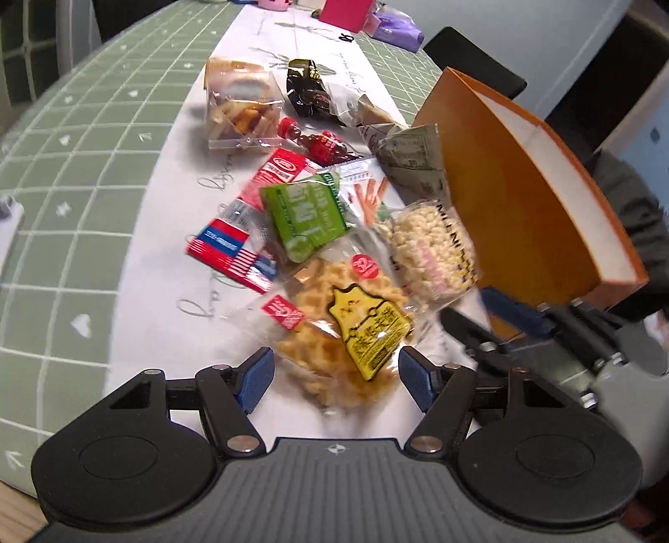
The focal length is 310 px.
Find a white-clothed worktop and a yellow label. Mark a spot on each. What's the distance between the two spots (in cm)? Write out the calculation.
White-clothed worktop: pixel (159, 267), depth ≈ 18.1 cm
Yellow label: pixel (347, 330), depth ≈ 16.7 cm
Offset across the image ≈ 12.6 cm
Depth offset = 18.1 - 16.7 = 1.4 cm
Straight-line distance = √(offset across the image² + depth offset²) = √(12.6² + 1.4²) = 12.7 cm
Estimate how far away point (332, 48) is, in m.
0.499
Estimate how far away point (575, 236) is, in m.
0.174
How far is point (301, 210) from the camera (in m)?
0.198
